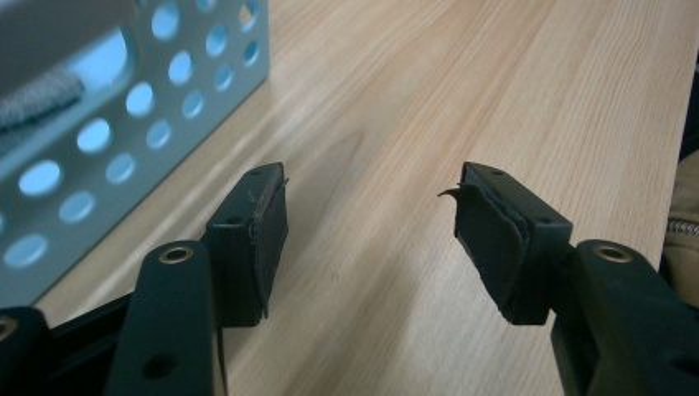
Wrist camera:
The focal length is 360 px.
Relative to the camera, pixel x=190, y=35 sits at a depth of 10 cm.
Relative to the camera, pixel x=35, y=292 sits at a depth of 10 cm.
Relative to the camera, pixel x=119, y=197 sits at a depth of 11 cm.
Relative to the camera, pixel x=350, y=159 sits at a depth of 14 cm.
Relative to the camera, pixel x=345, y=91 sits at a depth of 16 cm.
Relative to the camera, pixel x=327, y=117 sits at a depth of 15 cm.
